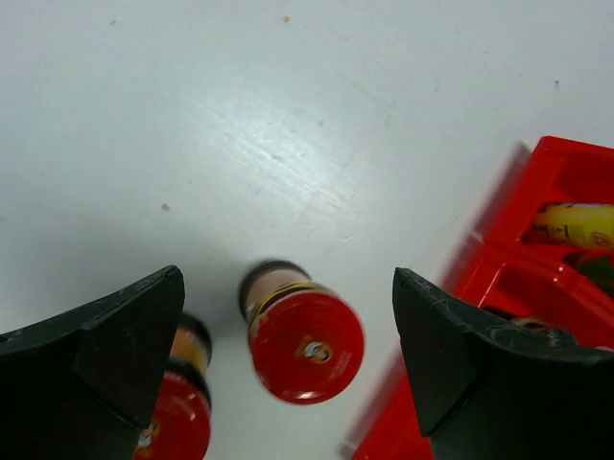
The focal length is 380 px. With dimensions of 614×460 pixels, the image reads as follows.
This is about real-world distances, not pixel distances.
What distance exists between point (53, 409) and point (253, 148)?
274 mm

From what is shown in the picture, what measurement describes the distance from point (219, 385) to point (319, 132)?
0.244 m

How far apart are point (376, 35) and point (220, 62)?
5.66 inches

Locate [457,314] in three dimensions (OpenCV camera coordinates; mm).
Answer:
(39, 20, 93)

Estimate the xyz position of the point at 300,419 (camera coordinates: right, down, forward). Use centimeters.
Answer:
(0.1, 17.7, 35.6)

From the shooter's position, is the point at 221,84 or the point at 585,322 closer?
the point at 221,84

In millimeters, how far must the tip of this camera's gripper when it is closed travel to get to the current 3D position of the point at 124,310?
64

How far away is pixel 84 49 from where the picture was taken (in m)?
0.289

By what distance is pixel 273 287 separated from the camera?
0.245 meters

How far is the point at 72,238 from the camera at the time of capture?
299mm

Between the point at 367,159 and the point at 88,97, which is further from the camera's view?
the point at 367,159

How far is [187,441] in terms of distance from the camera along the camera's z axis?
0.652 feet

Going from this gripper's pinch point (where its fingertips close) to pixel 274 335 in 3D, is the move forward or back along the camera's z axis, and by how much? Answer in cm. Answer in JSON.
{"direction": "forward", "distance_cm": 5.5}

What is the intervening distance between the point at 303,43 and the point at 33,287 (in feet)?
0.987

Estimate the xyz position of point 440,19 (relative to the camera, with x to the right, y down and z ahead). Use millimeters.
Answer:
(133, -202, 352)

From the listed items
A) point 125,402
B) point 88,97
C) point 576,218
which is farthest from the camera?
point 576,218

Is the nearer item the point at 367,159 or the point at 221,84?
the point at 221,84

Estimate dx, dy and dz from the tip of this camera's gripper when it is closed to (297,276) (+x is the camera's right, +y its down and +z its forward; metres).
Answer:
(0.004, 0.015, 0.131)

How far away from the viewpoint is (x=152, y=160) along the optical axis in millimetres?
307

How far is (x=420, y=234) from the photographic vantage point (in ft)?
1.205

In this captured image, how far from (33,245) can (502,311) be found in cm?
39.8

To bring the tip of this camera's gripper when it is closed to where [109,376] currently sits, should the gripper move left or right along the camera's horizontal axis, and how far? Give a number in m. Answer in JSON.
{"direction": "left", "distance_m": 0.042}

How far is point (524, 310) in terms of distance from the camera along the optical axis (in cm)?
40.1

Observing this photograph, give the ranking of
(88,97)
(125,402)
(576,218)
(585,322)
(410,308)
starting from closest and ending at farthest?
(125,402) < (410,308) < (88,97) < (576,218) < (585,322)

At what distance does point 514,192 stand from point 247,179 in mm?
251

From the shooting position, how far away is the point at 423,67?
0.352 m

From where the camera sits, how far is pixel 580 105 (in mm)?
396
